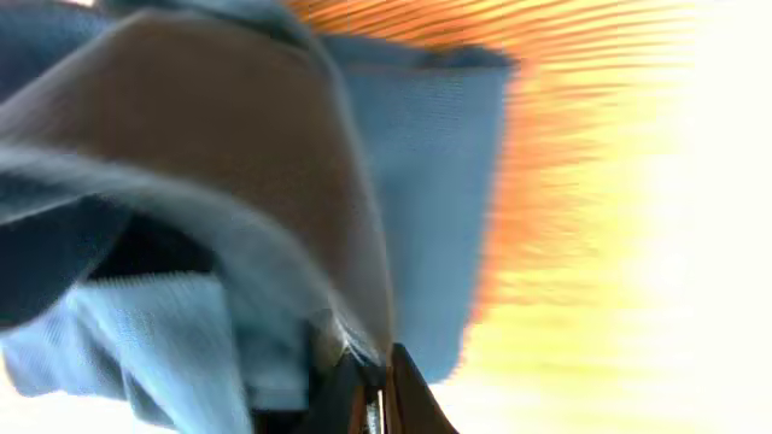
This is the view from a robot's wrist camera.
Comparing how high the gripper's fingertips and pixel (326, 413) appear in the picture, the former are higher.
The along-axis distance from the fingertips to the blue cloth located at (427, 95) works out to 7.0 cm.
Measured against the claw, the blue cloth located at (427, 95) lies right.
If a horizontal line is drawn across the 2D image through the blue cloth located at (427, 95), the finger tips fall below it.
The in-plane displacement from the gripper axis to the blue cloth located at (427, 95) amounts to 1.6 cm right and 5.3 cm up.
